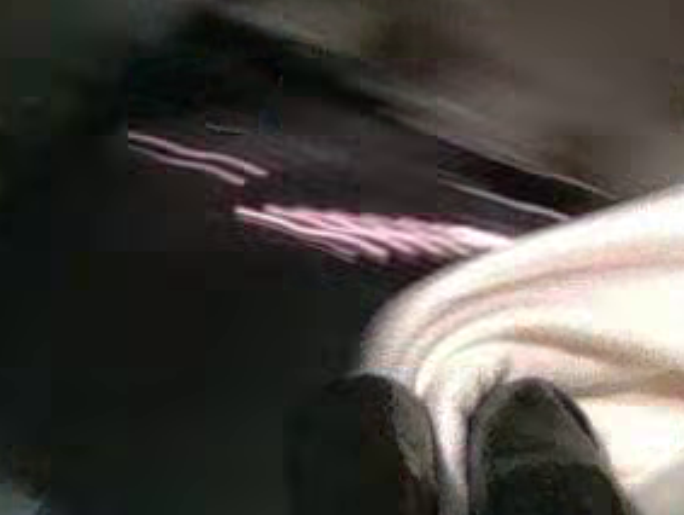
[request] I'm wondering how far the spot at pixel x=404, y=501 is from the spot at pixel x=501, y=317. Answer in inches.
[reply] Just about 1.2 inches.
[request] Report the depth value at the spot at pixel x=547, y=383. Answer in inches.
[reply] Maybe 3.6 inches.
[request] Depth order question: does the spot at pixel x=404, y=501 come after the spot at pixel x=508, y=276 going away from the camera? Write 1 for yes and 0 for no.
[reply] 0
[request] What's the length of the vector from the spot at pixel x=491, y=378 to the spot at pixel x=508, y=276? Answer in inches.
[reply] Best guess: 0.4 inches.
